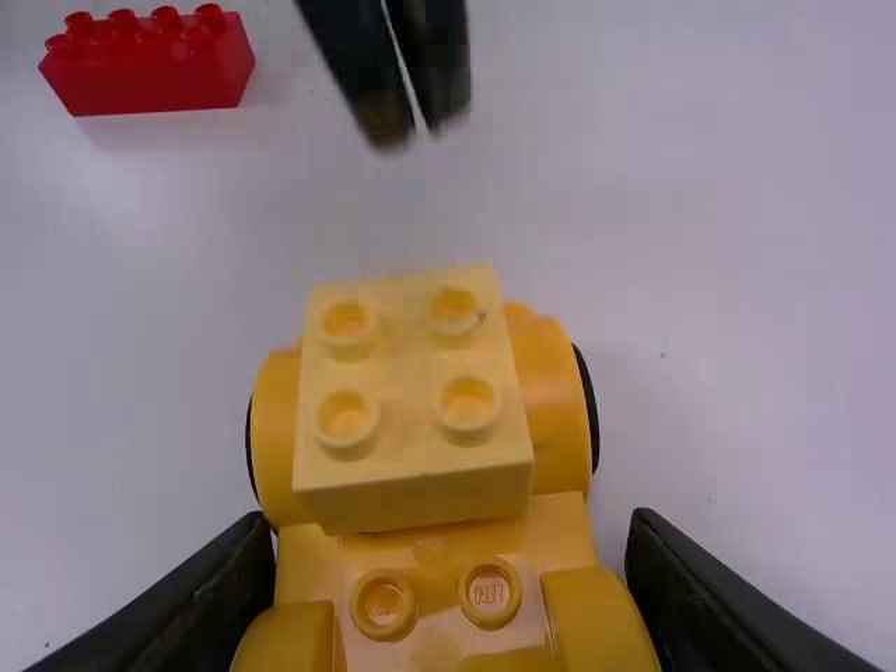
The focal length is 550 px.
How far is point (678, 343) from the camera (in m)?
0.129
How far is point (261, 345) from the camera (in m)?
0.138
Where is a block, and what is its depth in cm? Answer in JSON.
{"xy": [412, 430], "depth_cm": 7.6}
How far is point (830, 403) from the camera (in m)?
0.117
